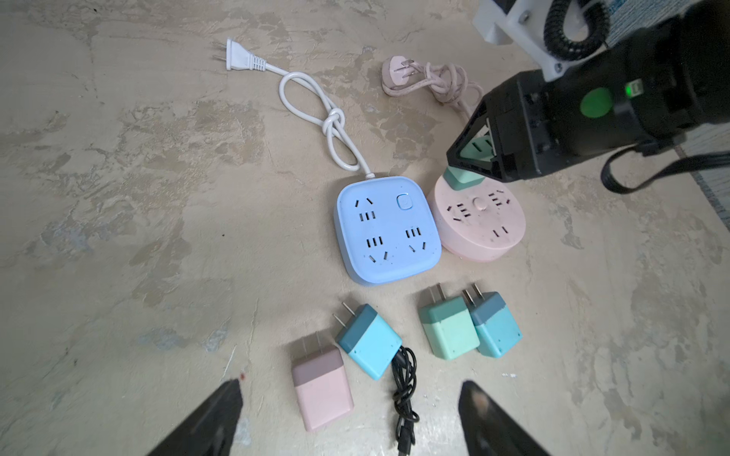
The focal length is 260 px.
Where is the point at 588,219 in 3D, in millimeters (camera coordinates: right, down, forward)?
(327, -1, 350)

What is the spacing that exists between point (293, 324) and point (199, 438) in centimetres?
17.3

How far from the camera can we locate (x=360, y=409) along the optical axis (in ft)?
0.734

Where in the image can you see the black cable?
(405, 394)

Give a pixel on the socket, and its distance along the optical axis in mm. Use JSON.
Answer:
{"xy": [480, 225], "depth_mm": 275}

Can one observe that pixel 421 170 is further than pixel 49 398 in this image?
Yes

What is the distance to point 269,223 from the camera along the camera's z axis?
260mm

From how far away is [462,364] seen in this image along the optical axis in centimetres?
25.4

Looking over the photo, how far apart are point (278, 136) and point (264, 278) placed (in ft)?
0.498

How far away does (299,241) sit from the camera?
260 millimetres

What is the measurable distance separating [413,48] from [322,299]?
1.220ft

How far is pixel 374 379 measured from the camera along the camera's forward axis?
0.213m

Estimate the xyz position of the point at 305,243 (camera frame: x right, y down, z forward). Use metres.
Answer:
(-0.046, 0.022, 0.261)

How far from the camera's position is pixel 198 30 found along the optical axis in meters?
0.323

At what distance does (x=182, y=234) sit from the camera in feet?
0.790

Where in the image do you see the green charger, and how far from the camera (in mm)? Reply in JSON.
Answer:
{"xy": [444, 333], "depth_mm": 234}

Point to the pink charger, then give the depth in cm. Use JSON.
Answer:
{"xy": [321, 390], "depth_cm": 19.9}

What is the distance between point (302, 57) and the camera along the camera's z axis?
0.342 metres

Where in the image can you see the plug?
(462, 178)

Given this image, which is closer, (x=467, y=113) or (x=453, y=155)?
(x=453, y=155)

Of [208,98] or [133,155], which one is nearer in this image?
[133,155]

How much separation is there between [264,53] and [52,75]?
220mm
